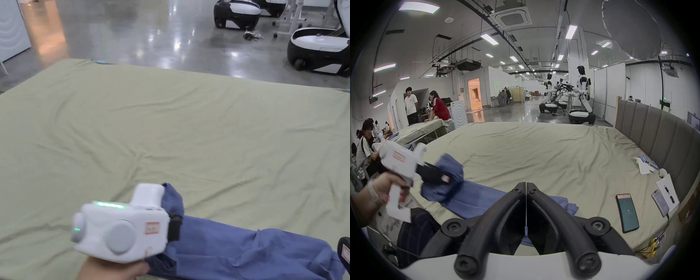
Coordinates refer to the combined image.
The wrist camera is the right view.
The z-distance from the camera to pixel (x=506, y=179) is 40.9 centimeters.
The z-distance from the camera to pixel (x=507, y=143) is 70.4 centimeters.
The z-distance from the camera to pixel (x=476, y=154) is 58.2 centimeters.
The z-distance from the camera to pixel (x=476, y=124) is 123.6 centimeters.
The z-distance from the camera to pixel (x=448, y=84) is 567.6 centimeters.
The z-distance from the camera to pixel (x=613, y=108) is 214.5 centimeters.
